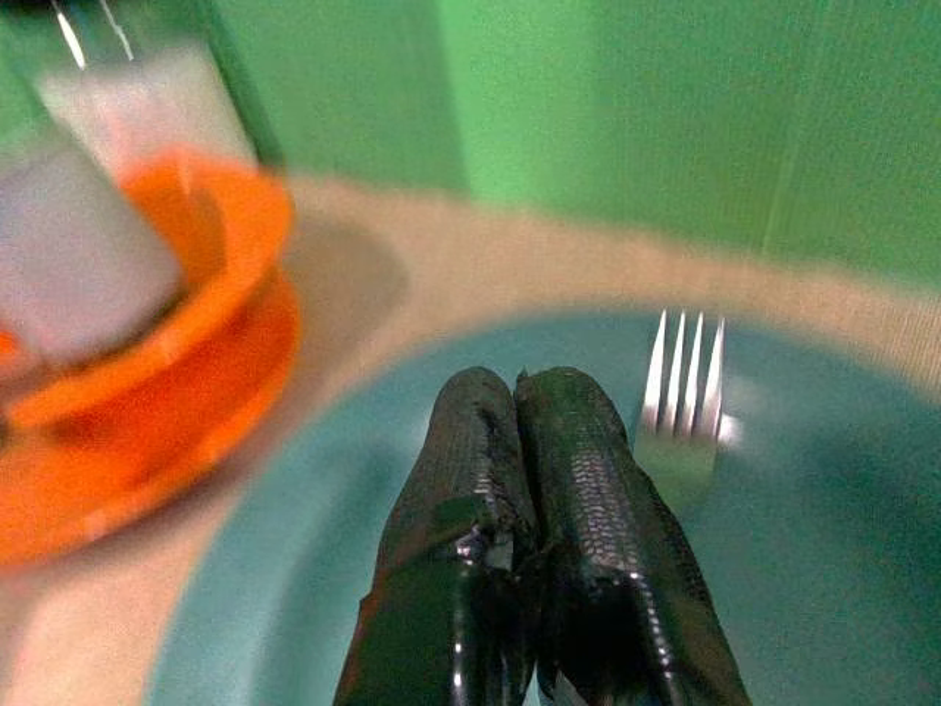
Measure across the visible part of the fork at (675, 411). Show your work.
Actual span ≈ 2.1 cm
Opposite edges: (643, 405), (719, 419)
Span in pixels = √((719 − 643)² + (419 − 405)²) = 77 px
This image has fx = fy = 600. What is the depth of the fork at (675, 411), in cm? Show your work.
Distance = focal length × actual span / span in pixels = 600 × 2.1 / 77 = 16.4 cm
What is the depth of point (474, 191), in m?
0.307
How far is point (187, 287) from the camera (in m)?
0.268
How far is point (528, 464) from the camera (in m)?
0.077
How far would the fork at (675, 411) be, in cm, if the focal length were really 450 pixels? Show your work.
Distance = focal length × actual span / span in pixels = 450 × 2.1 / 77 = 12.3 cm
